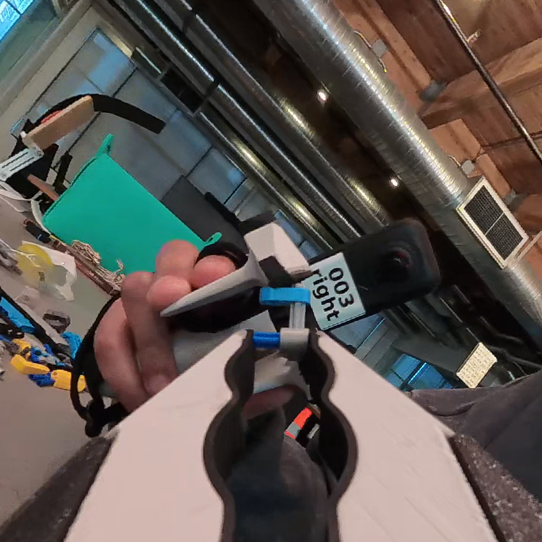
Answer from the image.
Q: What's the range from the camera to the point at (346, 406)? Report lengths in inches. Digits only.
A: 3.9
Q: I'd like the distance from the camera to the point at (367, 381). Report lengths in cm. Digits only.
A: 10.7
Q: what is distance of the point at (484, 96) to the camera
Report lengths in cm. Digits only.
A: 377.0
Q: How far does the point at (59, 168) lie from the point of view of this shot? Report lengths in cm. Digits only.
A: 482.9
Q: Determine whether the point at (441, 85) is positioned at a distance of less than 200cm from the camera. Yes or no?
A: no
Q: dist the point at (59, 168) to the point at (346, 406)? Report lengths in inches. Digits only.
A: 202.8
